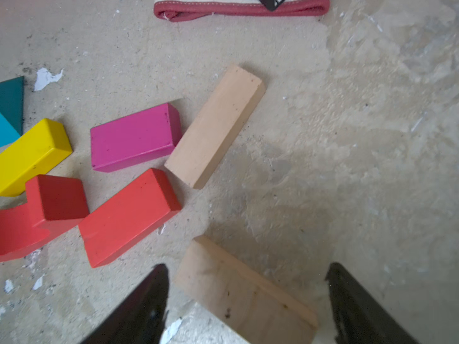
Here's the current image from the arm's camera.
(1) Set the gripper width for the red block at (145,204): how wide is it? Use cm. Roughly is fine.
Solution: Approx. 3 cm.
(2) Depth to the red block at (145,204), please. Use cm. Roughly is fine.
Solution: Approx. 13 cm.
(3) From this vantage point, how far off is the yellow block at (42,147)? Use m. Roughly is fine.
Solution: Approx. 0.16 m.
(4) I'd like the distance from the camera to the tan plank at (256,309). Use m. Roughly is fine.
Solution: Approx. 0.11 m.
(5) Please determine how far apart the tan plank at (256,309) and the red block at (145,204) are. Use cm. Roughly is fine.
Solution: Approx. 8 cm.
